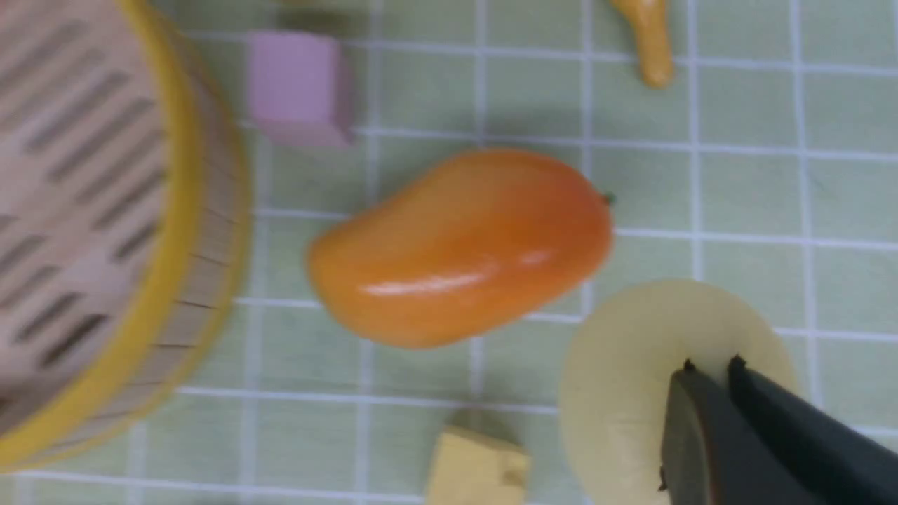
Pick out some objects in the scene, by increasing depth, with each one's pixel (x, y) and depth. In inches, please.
- orange mango: [477, 243]; 8.9 in
- yellow block: [468, 468]; 9.4 in
- purple block: [299, 90]; 10.0 in
- yellow basket: [125, 189]; 10.2 in
- orange plastic toy: [655, 50]; 10.8 in

